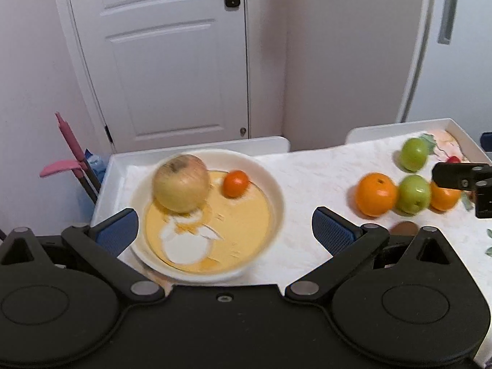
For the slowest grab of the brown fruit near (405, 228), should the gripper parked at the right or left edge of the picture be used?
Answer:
Left
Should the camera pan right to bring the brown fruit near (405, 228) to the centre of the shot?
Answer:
Yes
